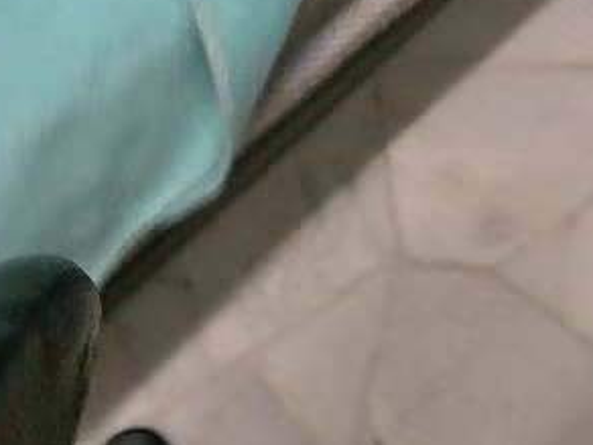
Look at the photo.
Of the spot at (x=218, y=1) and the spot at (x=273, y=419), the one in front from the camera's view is the spot at (x=218, y=1).
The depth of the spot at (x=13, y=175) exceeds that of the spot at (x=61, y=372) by 13.1 cm.
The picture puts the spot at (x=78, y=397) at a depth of 9.7 cm.
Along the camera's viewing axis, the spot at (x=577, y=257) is 72.8 cm out.
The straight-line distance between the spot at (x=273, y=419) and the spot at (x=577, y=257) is 30.3 cm.
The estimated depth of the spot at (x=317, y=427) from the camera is 67.7 cm.
